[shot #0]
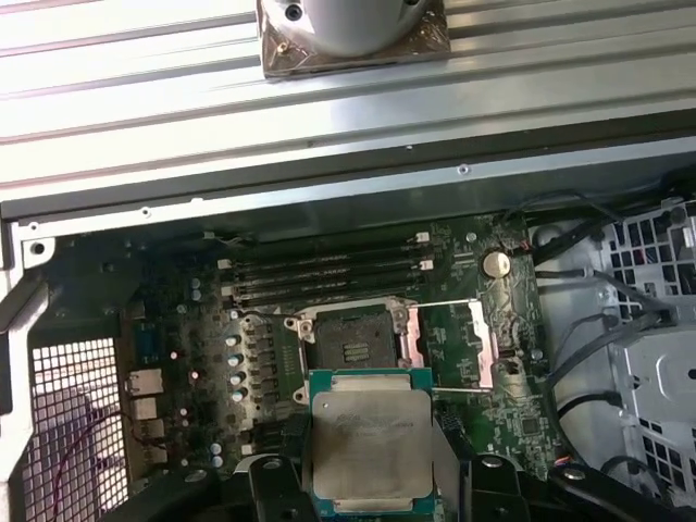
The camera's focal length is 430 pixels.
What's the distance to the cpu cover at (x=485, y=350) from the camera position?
roughly 28.9 cm
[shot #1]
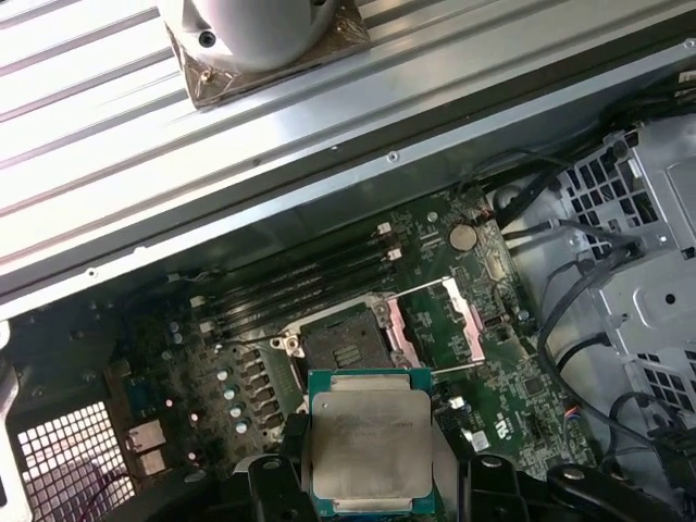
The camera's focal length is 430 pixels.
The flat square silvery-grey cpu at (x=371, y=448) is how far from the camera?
roughly 15.4 cm
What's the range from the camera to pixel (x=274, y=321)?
roughly 32.8 cm
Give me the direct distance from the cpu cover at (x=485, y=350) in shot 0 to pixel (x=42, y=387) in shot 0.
roughly 26.1 cm
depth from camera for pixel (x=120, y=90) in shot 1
roughly 37.5 cm
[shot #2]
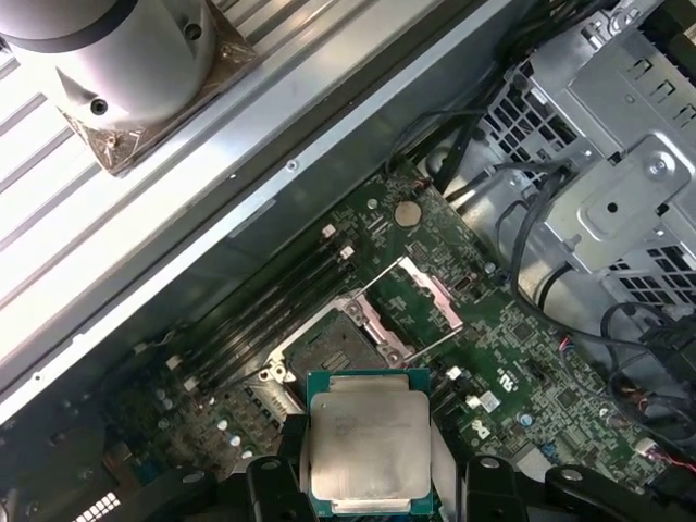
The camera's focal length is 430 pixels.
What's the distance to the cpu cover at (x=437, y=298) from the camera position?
roughly 31.9 cm
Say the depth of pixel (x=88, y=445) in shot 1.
roughly 26.1 cm
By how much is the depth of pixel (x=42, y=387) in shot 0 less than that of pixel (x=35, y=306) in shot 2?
13.4 cm
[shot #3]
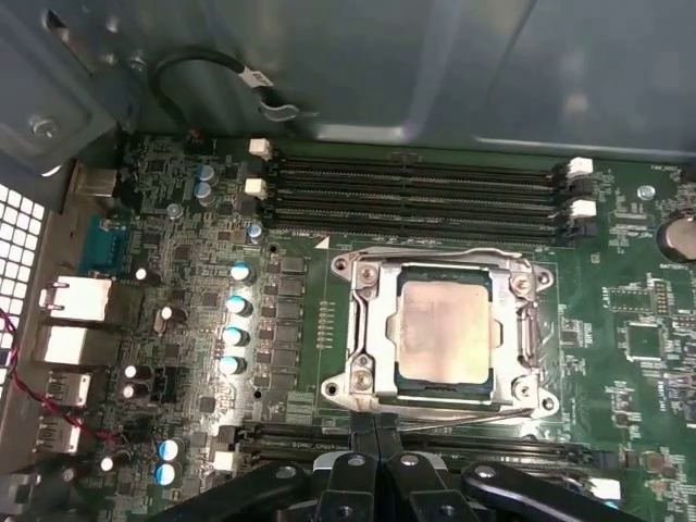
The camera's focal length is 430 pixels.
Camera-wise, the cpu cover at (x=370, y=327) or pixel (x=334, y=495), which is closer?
pixel (x=334, y=495)
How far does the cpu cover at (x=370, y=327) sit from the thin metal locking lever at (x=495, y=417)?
roughly 6.5 cm
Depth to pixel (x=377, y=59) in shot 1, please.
roughly 36.8 cm
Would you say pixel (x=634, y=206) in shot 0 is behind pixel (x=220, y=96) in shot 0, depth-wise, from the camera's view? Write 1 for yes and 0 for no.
0
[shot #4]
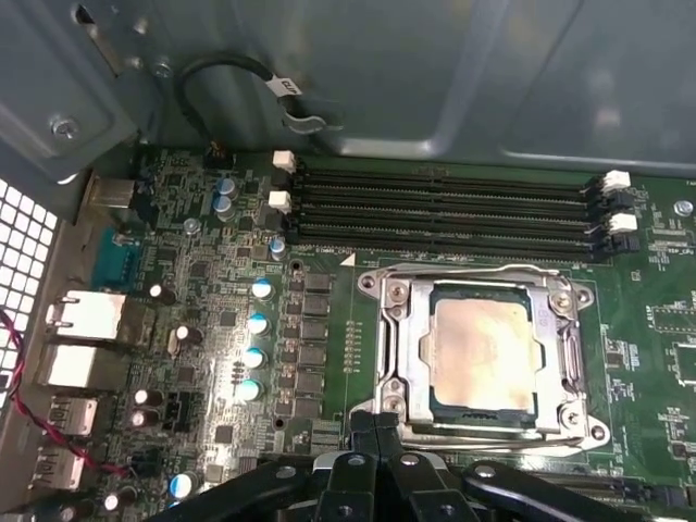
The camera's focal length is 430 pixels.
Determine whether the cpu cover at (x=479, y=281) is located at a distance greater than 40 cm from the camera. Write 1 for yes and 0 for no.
0
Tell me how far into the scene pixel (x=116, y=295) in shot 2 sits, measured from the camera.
roughly 17.9 cm
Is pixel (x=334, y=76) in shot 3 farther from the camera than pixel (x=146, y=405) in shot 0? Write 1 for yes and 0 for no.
0
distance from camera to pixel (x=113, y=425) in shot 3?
roughly 18.3 cm
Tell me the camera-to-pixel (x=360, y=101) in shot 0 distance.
roughly 36.8 cm
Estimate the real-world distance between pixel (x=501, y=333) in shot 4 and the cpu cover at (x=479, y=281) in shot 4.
roughly 2.4 cm
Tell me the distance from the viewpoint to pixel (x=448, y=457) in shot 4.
roughly 16.5 cm
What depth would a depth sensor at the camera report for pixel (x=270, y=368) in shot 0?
roughly 32.0 cm
